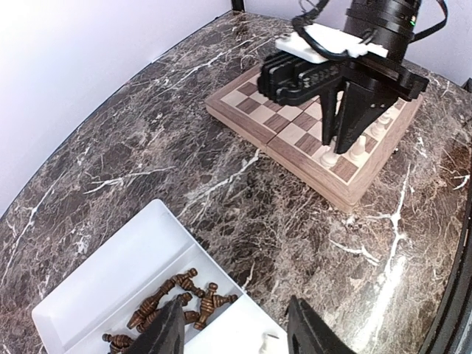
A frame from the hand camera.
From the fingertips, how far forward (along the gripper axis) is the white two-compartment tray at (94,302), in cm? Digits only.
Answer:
12.6
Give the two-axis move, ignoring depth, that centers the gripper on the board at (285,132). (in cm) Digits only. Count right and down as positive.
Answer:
7.5, -0.4
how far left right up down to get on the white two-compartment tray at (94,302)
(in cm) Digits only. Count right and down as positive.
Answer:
-18.8, 18.3
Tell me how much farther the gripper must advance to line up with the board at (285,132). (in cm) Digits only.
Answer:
28.4
